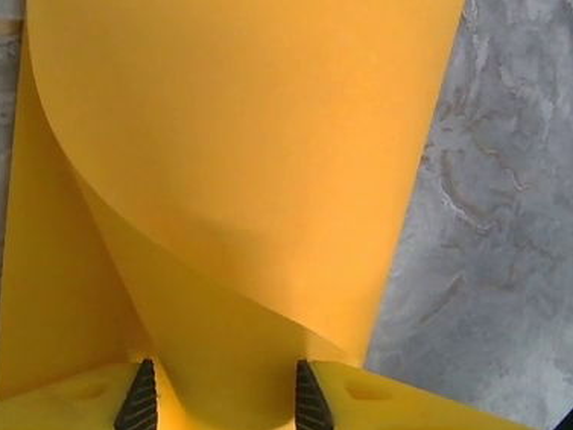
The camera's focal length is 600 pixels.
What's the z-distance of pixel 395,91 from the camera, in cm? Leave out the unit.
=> 12.4
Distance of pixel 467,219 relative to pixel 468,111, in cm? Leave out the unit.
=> 3.5
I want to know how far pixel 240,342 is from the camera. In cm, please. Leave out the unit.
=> 10.1
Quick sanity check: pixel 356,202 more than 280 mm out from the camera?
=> No
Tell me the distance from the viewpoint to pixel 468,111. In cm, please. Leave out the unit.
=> 16.1
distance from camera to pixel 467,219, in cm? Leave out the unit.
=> 18.1
